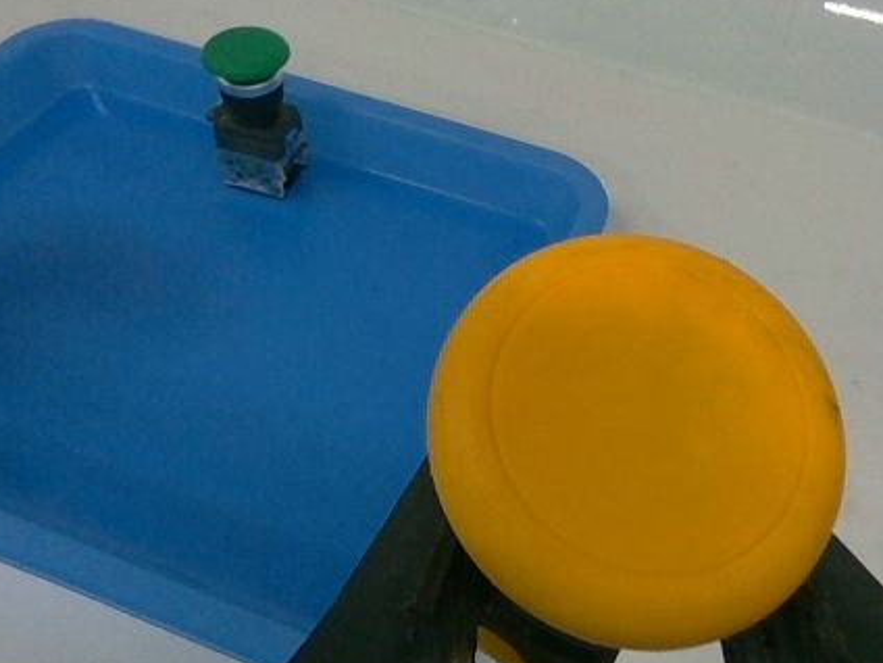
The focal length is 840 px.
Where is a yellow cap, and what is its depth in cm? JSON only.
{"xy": [636, 438], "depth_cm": 7.0}
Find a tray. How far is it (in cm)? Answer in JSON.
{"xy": [146, 382], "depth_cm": 33.6}
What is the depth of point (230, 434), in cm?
32.3
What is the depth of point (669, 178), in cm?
46.0
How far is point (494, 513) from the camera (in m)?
0.067
